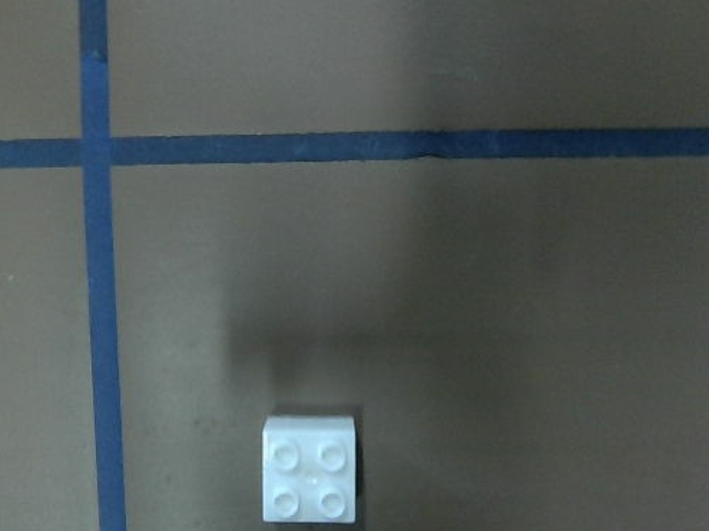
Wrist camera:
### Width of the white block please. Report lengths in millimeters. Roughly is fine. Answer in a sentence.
The breadth of the white block is about 31 mm.

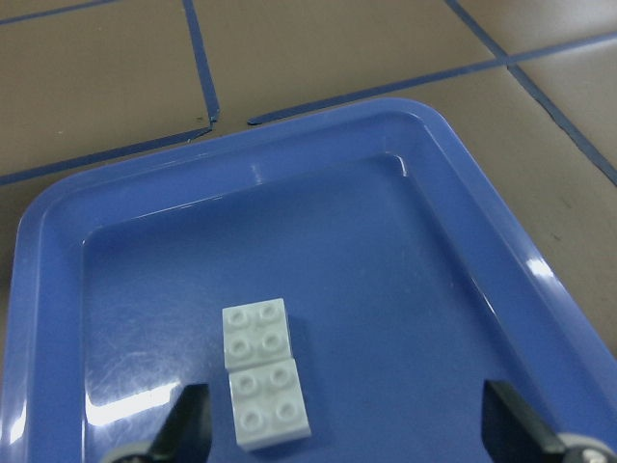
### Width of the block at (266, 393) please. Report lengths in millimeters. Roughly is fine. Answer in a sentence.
The breadth of the block at (266, 393) is about 32 mm.

